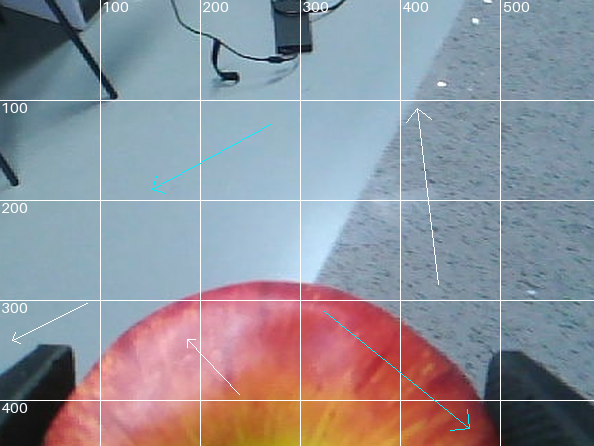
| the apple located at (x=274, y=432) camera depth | 0.1 m |
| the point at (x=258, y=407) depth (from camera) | 0.1 m |
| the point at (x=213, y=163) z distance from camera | 1.7 m |
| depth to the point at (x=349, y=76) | 1.8 m |
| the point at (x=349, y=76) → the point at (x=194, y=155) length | 0.5 m |
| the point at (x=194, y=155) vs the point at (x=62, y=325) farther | the point at (x=194, y=155) |
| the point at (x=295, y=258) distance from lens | 1.5 m |
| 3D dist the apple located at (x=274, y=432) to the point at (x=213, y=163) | 1.6 m |
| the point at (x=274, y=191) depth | 1.6 m |
